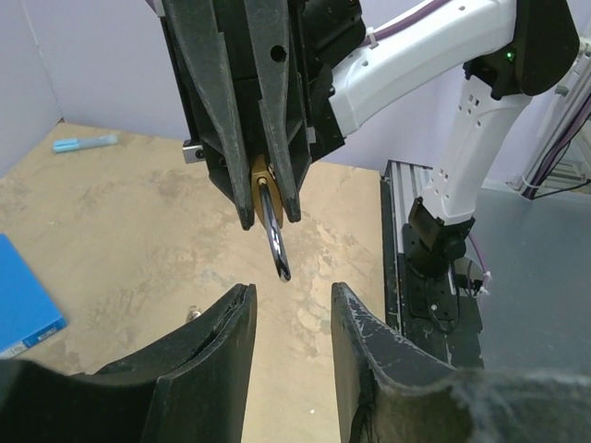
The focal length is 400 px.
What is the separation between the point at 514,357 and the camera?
1.825ft

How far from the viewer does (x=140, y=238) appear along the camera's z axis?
66.7 cm

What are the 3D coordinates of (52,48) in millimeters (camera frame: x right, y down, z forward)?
(-480, -342, 803)

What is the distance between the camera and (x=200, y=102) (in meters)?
0.197

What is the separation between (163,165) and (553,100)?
0.767 meters

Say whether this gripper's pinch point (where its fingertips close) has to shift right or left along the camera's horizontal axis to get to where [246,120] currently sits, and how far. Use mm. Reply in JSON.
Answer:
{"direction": "left", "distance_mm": 24}

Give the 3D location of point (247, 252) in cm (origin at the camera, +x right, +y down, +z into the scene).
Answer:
(-7.8, 5.2, 66.6)

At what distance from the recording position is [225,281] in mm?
619

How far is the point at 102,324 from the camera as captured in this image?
551mm

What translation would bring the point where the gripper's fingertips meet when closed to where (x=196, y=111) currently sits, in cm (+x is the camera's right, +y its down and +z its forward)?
(-4.9, -8.2, 5.6)

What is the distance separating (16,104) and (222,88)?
0.780m

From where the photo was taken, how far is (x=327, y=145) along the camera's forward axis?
1.140 ft

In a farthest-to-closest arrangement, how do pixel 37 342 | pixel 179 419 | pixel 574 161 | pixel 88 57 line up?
pixel 574 161 → pixel 88 57 → pixel 37 342 → pixel 179 419

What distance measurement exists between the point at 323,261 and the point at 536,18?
0.444m

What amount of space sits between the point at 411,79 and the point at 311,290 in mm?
369

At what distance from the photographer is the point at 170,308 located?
1.893ft

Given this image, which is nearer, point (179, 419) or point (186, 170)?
point (179, 419)

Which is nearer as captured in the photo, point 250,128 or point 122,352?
point 250,128

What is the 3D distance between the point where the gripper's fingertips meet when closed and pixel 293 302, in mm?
465

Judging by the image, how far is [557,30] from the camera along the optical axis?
0.338 m

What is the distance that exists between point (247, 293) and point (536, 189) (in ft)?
2.866

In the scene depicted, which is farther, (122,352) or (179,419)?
(122,352)

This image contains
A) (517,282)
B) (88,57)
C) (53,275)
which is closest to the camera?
(53,275)

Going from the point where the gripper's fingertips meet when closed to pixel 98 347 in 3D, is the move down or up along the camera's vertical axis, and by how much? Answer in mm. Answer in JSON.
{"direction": "down", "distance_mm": 139}

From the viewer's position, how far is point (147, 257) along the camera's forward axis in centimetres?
64.0

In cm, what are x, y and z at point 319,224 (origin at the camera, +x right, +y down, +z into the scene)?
(4.6, 0.6, 72.8)

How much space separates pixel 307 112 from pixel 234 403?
0.174 m
